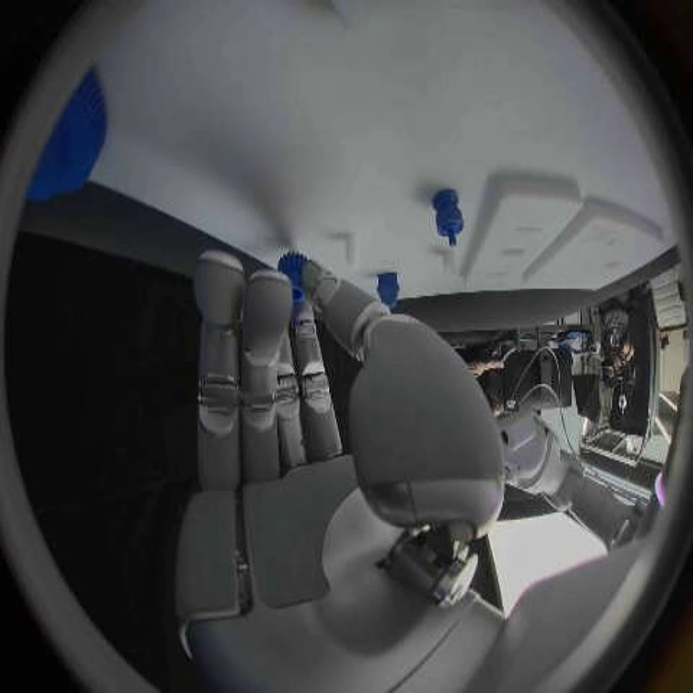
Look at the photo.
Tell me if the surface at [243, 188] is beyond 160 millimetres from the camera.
nope
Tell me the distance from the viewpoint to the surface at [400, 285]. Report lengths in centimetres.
Close to 19.9 centimetres.
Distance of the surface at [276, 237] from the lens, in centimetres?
11.6 centimetres or so.
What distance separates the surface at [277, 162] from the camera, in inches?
Somewhere near 2.6 inches.
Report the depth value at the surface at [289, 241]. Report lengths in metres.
Approximately 0.122 metres.
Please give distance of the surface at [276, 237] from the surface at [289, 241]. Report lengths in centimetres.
Looks like 0.9 centimetres.
